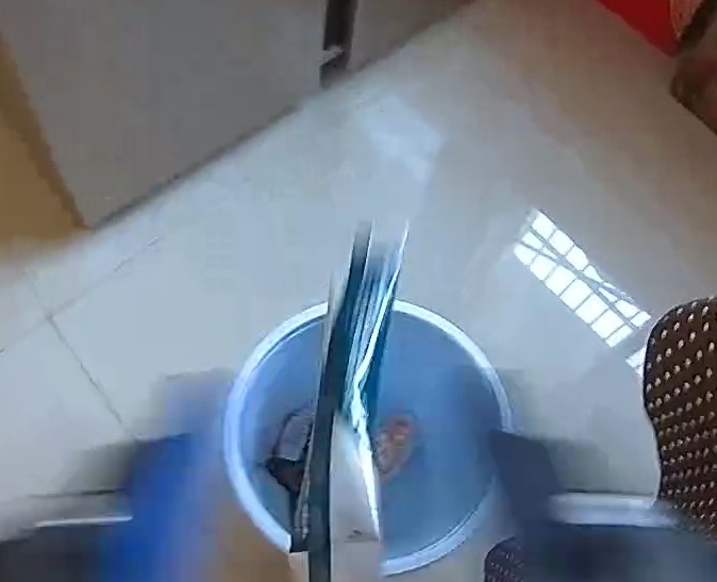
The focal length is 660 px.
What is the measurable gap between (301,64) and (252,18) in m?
0.17

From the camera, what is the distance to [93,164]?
2.635 feet

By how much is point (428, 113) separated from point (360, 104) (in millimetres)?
119

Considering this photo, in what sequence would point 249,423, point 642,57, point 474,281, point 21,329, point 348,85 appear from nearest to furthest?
point 249,423 → point 21,329 → point 474,281 → point 348,85 → point 642,57

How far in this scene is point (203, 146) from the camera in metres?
0.94

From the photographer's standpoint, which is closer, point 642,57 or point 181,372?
point 181,372

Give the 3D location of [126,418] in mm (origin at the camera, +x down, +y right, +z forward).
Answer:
(175, -308, 829)

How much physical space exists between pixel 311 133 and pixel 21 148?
0.49 m

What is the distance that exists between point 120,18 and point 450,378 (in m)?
0.52

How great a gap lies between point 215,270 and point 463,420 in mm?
440

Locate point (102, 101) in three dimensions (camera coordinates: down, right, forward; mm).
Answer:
(-225, -310, 726)

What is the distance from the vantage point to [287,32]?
87.3 cm

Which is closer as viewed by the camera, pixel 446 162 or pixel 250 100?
pixel 250 100

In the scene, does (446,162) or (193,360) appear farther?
(446,162)

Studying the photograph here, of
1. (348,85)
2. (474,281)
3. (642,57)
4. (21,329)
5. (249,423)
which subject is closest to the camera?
(249,423)

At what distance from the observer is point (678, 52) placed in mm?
1193

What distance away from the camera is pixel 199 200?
974 mm

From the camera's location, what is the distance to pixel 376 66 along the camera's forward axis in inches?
44.21

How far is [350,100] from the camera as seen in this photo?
42.67 inches

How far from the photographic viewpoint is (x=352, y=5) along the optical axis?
3.023 ft

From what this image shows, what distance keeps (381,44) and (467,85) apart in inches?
7.10

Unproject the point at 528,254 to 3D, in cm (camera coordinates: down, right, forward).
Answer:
(-5.4, 26.6, 100.6)

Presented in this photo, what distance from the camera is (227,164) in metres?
1.00
